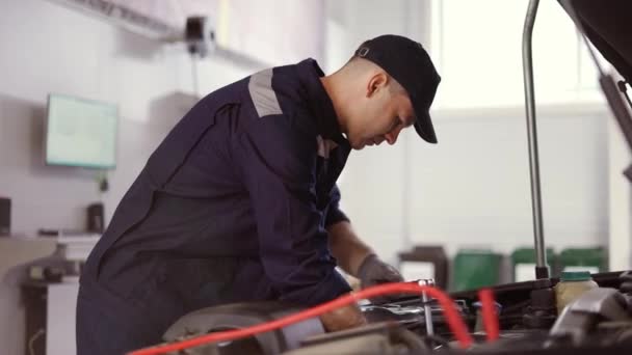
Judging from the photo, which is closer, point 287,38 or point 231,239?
point 231,239

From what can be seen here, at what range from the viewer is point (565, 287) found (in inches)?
52.0

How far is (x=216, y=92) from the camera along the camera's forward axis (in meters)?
1.48

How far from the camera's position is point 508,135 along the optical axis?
6344 millimetres

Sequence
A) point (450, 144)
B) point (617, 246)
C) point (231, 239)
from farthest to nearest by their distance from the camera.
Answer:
point (450, 144) > point (617, 246) > point (231, 239)

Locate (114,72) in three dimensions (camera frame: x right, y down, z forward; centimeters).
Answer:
(-109, -57, 421)

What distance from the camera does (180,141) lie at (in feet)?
4.82

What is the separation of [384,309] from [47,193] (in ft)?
9.43

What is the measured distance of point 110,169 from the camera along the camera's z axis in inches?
165

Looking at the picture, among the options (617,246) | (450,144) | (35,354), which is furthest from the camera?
(450,144)

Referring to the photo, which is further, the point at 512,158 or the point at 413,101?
the point at 512,158

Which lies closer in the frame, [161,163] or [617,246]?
[161,163]

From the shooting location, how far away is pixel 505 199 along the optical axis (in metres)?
6.34

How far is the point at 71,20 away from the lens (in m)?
3.90

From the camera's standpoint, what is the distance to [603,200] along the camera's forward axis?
19.7 ft

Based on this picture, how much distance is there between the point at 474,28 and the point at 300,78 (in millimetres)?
5293

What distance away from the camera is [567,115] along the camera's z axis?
611cm

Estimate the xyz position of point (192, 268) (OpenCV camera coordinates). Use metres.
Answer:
(-0.22, 0.16, 1.38)

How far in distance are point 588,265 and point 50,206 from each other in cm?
381

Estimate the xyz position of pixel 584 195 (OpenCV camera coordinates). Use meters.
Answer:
(2.09, 0.14, 6.05)

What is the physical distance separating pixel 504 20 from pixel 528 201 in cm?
149

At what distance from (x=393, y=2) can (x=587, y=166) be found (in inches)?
86.6

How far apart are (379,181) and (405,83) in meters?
5.40
